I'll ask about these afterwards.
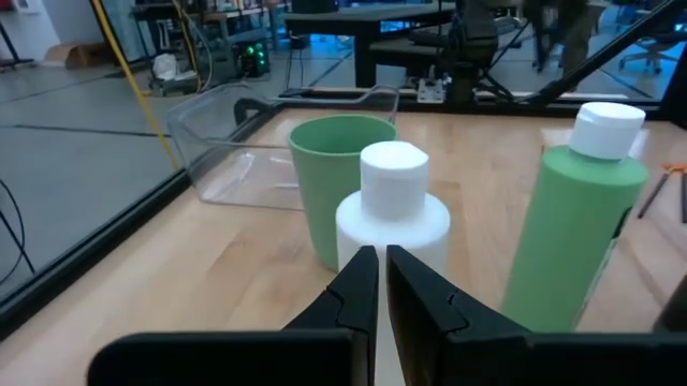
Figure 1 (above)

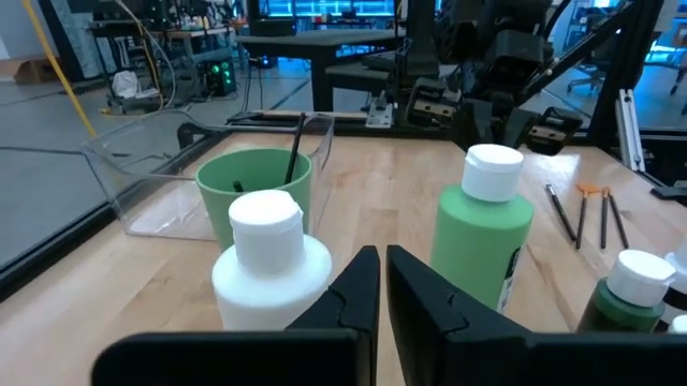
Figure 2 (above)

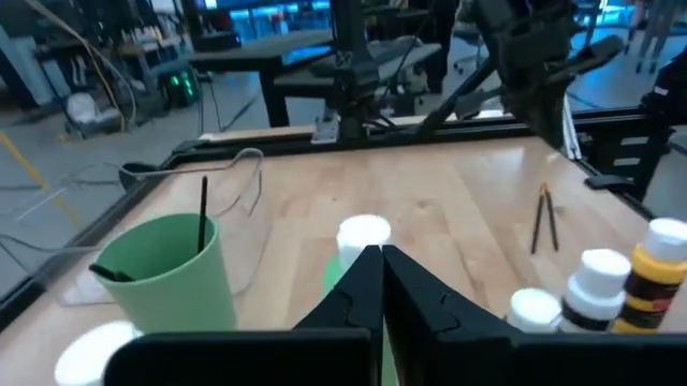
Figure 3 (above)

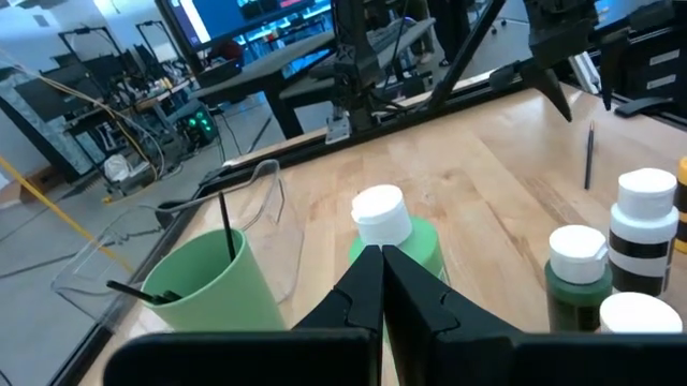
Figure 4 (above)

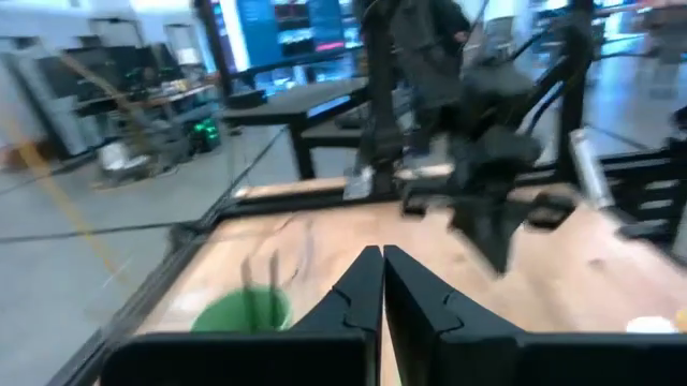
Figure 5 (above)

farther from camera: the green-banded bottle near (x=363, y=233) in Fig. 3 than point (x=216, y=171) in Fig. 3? no
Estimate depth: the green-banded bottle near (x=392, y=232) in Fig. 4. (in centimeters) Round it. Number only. 17
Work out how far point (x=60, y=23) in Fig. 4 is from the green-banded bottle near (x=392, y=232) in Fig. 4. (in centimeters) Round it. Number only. 553
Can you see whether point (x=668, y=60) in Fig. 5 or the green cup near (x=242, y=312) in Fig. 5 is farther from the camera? point (x=668, y=60) in Fig. 5
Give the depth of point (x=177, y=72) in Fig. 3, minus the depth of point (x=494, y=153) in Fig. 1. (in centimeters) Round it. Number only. 364
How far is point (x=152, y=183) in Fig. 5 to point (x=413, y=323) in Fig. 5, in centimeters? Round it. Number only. 439
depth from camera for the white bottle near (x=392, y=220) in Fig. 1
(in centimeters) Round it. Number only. 14
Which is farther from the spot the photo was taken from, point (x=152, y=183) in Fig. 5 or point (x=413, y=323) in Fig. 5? point (x=152, y=183) in Fig. 5
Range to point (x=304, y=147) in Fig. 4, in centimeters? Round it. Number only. 73
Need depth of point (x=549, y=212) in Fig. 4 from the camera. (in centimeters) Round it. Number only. 35
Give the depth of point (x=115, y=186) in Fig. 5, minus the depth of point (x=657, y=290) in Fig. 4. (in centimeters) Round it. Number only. 375
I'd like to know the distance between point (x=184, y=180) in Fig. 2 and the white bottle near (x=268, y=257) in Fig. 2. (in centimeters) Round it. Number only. 25
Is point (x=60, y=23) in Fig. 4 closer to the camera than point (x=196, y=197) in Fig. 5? no
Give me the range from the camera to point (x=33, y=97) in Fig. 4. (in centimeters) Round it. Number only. 335
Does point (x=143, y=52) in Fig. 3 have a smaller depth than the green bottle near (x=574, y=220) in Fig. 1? no
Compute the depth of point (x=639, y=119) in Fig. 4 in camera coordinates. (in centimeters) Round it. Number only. 43
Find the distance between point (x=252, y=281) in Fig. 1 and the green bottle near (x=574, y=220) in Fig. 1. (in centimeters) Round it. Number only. 25
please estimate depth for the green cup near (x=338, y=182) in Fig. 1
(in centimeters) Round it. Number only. 25
